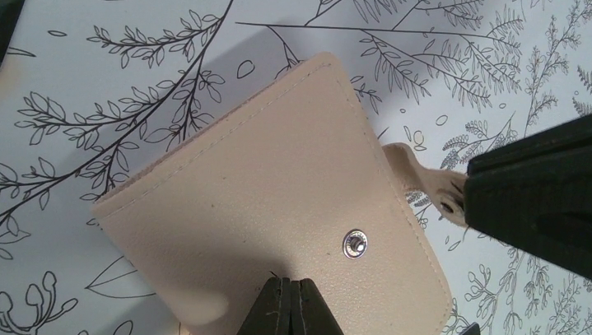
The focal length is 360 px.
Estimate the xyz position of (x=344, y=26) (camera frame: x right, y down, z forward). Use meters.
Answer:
(0.017, -0.049, 0.125)

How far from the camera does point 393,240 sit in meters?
0.11

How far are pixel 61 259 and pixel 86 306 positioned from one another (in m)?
0.01

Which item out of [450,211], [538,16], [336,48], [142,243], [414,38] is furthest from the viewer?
[538,16]

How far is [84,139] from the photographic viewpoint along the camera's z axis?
85 millimetres

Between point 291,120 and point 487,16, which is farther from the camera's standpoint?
point 487,16

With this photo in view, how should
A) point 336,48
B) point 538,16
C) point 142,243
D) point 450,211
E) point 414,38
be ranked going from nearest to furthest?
point 142,243 < point 450,211 < point 336,48 < point 414,38 < point 538,16

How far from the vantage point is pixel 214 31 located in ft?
0.33

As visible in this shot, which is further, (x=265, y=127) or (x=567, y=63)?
(x=567, y=63)

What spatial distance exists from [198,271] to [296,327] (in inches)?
1.17

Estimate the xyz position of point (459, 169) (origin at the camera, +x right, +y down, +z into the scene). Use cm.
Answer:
(7.3, 0.1, 16.2)

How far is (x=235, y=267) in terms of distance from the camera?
8.9 cm

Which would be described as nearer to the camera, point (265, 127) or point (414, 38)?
point (265, 127)

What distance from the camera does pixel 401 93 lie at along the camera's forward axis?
0.14 meters

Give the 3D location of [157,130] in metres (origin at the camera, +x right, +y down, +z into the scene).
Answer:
(-0.037, -0.010, 0.094)

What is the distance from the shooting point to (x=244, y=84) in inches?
4.20

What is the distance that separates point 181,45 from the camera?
96 millimetres

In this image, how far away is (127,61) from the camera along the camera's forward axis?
8.9cm

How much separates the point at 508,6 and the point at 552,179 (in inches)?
5.61

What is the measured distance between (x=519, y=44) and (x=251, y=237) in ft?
0.58

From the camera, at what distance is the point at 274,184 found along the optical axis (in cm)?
9.3

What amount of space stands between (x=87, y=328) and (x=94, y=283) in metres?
0.01

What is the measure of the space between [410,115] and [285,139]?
0.234 ft
